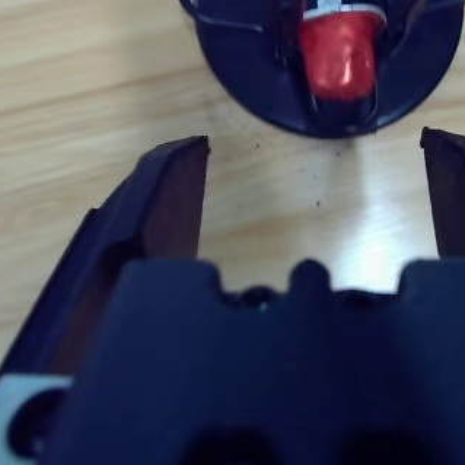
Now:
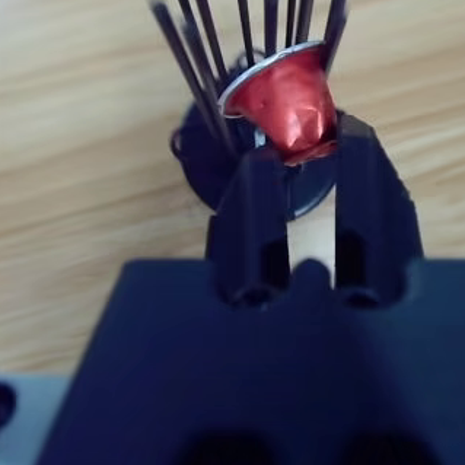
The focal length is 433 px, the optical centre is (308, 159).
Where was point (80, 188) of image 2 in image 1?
[41, 68]
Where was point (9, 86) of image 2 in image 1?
out of view
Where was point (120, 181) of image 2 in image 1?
[102, 59]
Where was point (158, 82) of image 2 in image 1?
out of view
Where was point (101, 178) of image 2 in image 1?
[72, 53]
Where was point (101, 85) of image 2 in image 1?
out of view
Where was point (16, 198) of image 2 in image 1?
out of view
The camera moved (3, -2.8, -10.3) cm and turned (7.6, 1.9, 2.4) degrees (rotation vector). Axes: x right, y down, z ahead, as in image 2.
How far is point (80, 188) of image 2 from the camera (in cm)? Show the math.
Match in image 1: (41, 68)
Lens distortion: small
With the camera's turn undone = (41, 68) rotated by (-7.6, -1.9, -2.4) degrees = (23, 137)
Parallax in x = 23 − 80 = -57 px
Pixels from centre = 23 − 308 = -285 px
Depth = (focal length × move right − pixels from centre × move ahead) ÷ parallax = (433 × 3 − (-285) × (-10.3)) ÷ (-57) = (1299 − 2935.5) ÷ (-57) = -1636.5 ÷ (-57) = 28.7 cm
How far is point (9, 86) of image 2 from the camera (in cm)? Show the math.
Match in image 1: out of view, so can't triangulate
Estimated depth ≈ 28.9 cm
